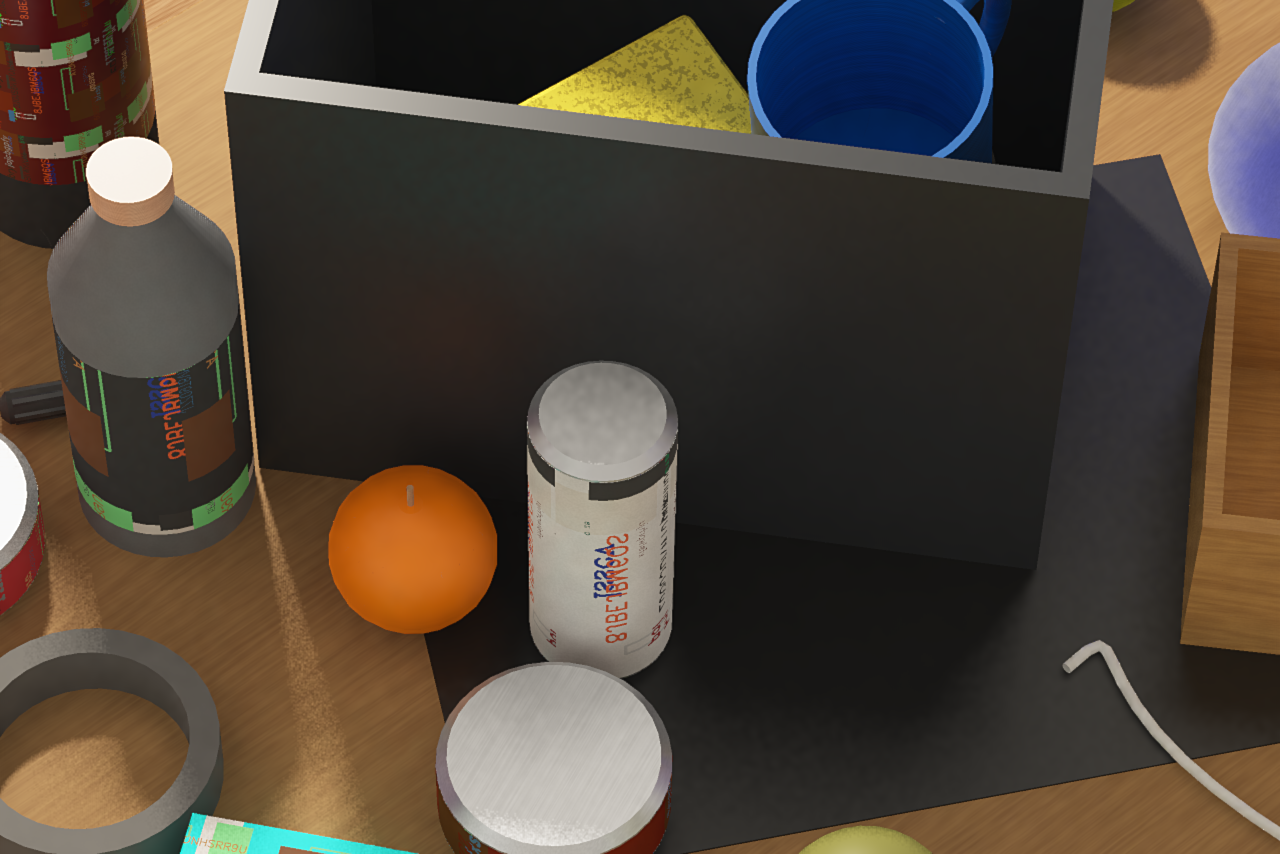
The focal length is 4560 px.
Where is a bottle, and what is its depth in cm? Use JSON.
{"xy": [152, 360], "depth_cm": 162.9}
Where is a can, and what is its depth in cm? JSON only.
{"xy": [601, 516], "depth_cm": 160.4}
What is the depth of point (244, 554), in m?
1.727
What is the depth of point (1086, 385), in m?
1.779
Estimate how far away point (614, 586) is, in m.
1.640
